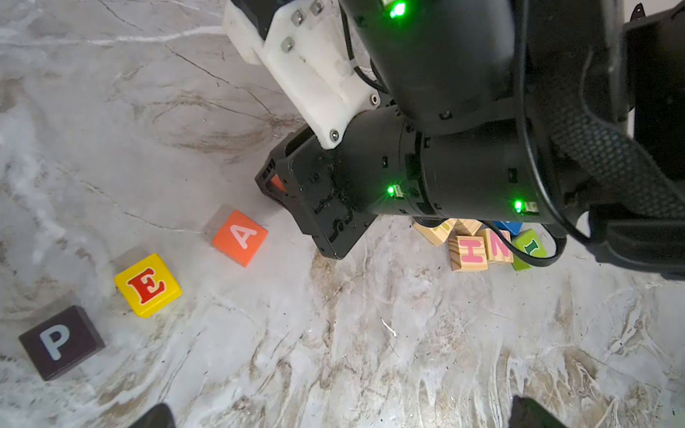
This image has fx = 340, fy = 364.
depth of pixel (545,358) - 0.32 m
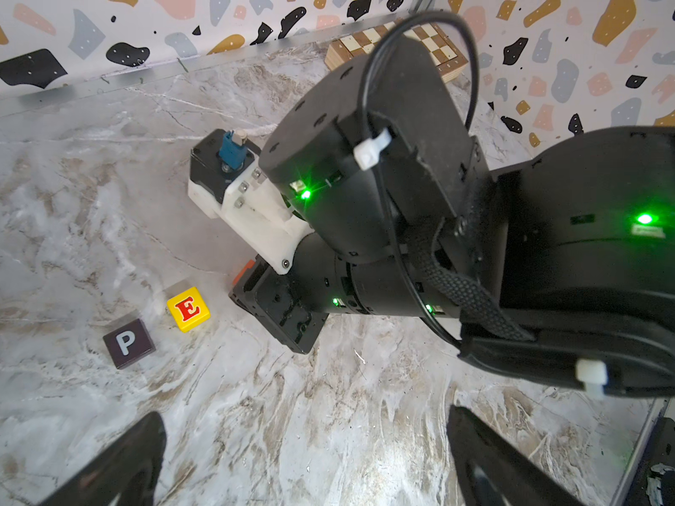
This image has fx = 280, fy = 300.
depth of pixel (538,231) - 0.12 m
